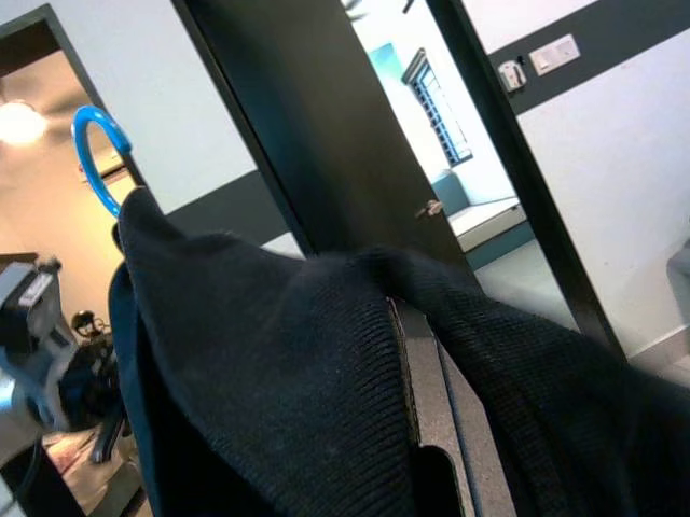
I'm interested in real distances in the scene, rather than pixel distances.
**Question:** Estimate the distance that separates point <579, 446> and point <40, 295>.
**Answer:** 0.310 m.

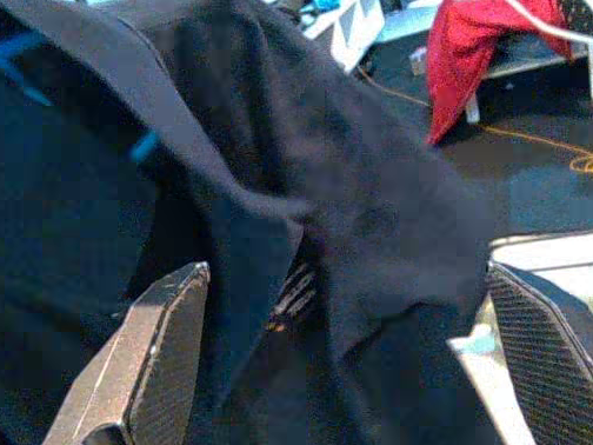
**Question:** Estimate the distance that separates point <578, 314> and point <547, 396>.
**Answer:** 0.016 m.

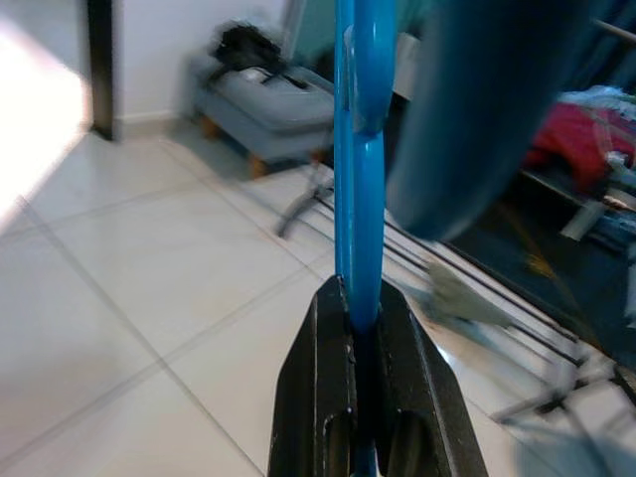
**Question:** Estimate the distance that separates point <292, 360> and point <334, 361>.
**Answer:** 0.009 m.

